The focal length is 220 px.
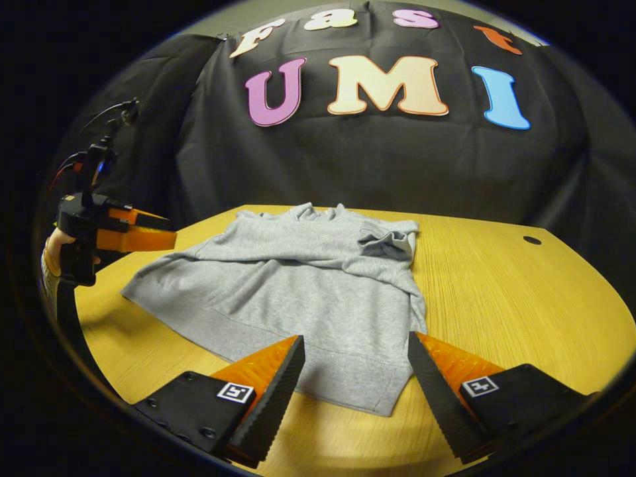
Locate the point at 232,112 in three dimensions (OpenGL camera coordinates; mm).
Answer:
(-379, 577, -667)

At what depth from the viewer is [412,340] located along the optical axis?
12.9 cm

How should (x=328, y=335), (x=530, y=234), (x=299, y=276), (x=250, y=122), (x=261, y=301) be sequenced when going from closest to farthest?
(x=328, y=335), (x=261, y=301), (x=299, y=276), (x=530, y=234), (x=250, y=122)

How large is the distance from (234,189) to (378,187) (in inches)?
23.10

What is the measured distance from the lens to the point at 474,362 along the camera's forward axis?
73 mm

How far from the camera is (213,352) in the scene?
0.17m

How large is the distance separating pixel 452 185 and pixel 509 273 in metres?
0.38

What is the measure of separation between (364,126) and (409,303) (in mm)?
571

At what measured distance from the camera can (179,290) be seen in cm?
27.0

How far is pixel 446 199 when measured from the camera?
549 millimetres

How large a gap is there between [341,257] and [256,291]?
144mm

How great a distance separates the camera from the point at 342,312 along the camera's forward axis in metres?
0.22

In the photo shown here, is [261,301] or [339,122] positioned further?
[339,122]

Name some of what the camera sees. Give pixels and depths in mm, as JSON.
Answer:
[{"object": "table", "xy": [526, 311], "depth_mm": 160}, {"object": "sweatshirt", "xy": [301, 291], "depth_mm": 268}]

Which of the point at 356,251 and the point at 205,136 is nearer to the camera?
the point at 356,251

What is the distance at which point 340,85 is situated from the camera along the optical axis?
502mm

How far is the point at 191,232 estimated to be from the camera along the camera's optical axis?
563 millimetres

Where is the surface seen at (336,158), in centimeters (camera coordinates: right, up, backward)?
(4.9, 28.8, -62.7)
